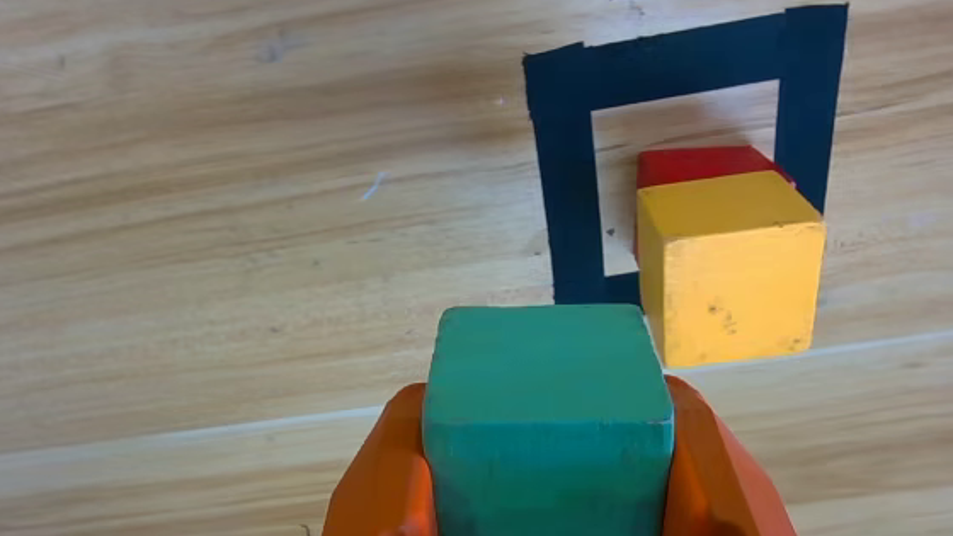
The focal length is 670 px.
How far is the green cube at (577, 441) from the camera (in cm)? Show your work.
Real size ≈ 4.0 cm
Edge pixels: (424, 445), (672, 439)
Apparent size = √((672 − 424)² + (445 − 439)²) = 248 px
Distance = focal length × real size ÷ apparent size = 670 × 4.0 ÷ 248 = 10.8 cm
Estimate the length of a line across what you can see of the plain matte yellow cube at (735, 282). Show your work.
Real size ≈ 5.2 cm
Edge pixels: (722, 178), (745, 358)
Apparent size = √((745 − 722)² + (358 − 178)²) = 181 px
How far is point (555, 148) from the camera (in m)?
0.231
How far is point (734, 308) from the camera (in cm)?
17.7
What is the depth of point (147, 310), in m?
0.266
